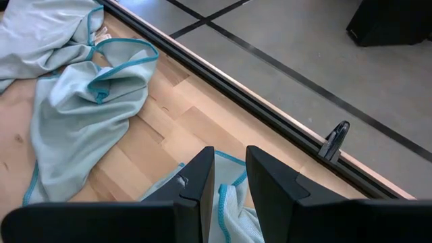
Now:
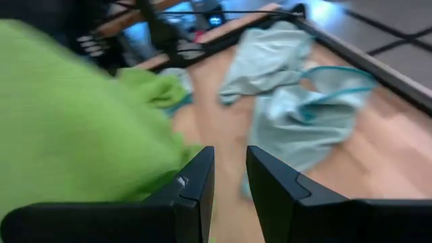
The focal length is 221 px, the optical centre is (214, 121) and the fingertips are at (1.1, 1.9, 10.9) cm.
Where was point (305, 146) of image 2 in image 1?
[100, 127]
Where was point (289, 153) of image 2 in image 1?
[82, 139]
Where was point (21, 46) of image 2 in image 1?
out of view
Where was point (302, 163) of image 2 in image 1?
[101, 145]
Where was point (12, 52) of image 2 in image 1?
out of view
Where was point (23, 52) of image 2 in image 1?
out of view
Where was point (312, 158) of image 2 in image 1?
[113, 137]
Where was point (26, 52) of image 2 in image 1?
out of view
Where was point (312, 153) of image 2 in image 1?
[109, 133]
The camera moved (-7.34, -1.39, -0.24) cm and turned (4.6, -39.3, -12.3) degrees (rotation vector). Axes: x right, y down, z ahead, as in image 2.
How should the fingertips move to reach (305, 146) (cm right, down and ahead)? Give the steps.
Match in image 1: (100, 127)
Lens distortion: small
Corrected for the turn = (100, 127) rotated by (-4.6, 39.3, 12.3) degrees = (259, 138)
Shift in x = 259 - 305 = -46 px
Pixels from centre = 259 - 214 = 45 px
Depth = (focal length · move right - pixels from centre · move ahead) / shift = (221 · (-7.34) - 45 · (-0.24)) / (-46) = (-1622.14 - (-10.8)) / (-46) = -1611.34 / (-46) = 35.0 cm
Right of the camera ≈ 14.5 cm
Down from the camera ≈ 4.1 cm
From the fingertips = (right, down, depth) - fingertips = (14.5, 4.1, 35.0) - (1.1, 1.9, 10.9) = (13.4, 2.2, 24.1) cm
If I closed now, would that point be between the fingertips? no
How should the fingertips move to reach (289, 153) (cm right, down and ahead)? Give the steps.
Match in image 1: (82, 139)
Lens distortion: small
Corrected for the turn = (82, 139) rotated by (-4.6, 39.3, 12.3) degrees = (243, 144)
Shift in x = 243 - 289 = -46 px
Pixels from centre = 243 - 214 = 29 px
Depth = (focal length · move right - pixels from centre · move ahead) / shift = (221 · (-7.34) - 29 · (-0.24)) / (-46) = (-1622.14 - (-6.96)) / (-46) = -1615.18 / (-46) = 35.1 cm
Right of the camera = (x - centre x) · depth / focal length = (289 - 214) · 35.1 / 221 = 11.9 cm
Down from the camera = (y - centre y) · depth / focal length = (153 - 121) · 35.1 / 221 = 5.1 cm
From the fingertips = (right, down, depth) - fingertips = (11.9, 5.1, 35.1) - (1.1, 1.9, 10.9) = (10.8, 3.2, 24.2) cm
If I closed now, would that point be between the fingertips? no
